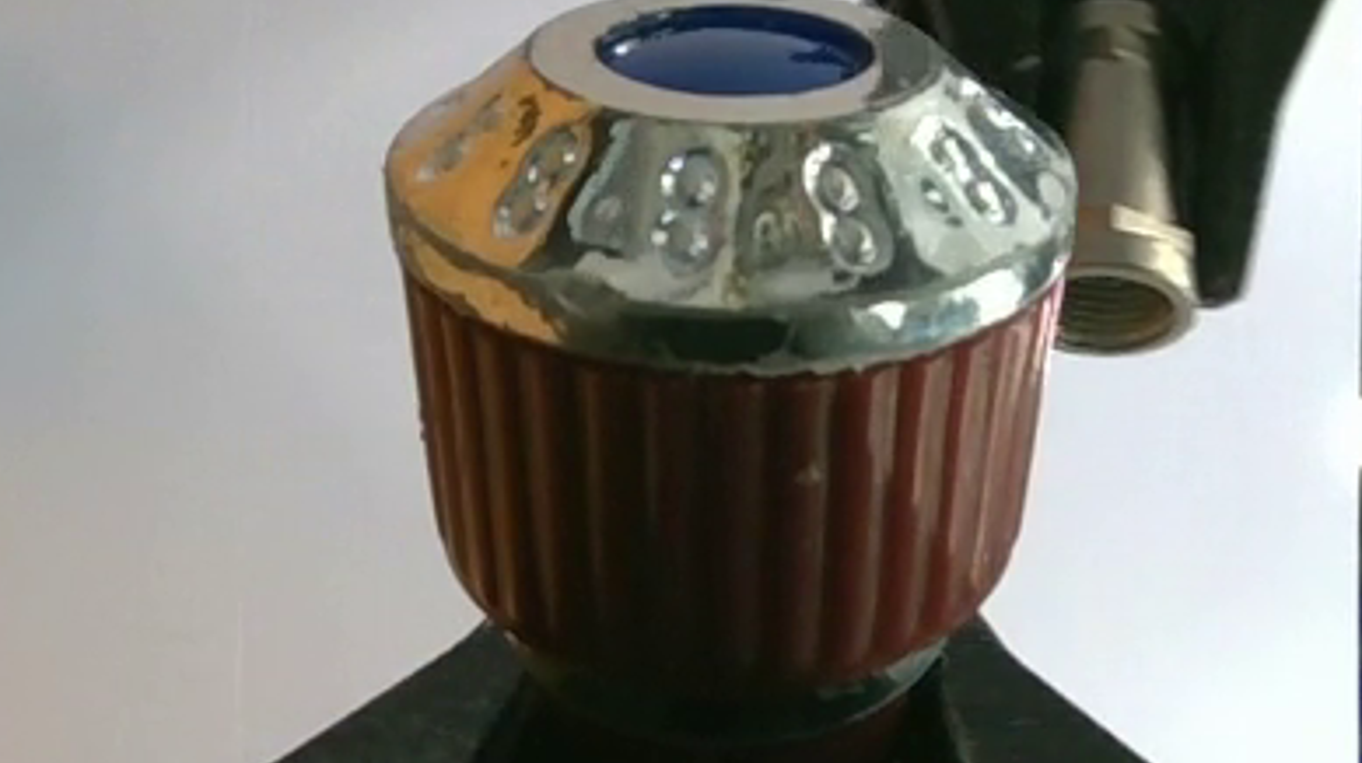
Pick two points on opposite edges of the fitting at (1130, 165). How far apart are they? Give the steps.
Physical size ≈ 4.9 cm
Endpoints: (1130, 1), (1130, 351)
Size in the image = 351 - 1 = 350 px
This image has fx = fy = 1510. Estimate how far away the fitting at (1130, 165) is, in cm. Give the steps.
Depth = focal length * physical size / size in the image = 1510 * 4.9 / 350 = 21.1 cm
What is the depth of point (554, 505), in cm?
8.0
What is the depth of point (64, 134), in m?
0.728
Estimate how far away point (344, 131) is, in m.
0.775
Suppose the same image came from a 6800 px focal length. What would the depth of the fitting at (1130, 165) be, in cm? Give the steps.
Depth = focal length * physical size / size in the image = 6800 * 4.9 / 350 = 95.2 cm
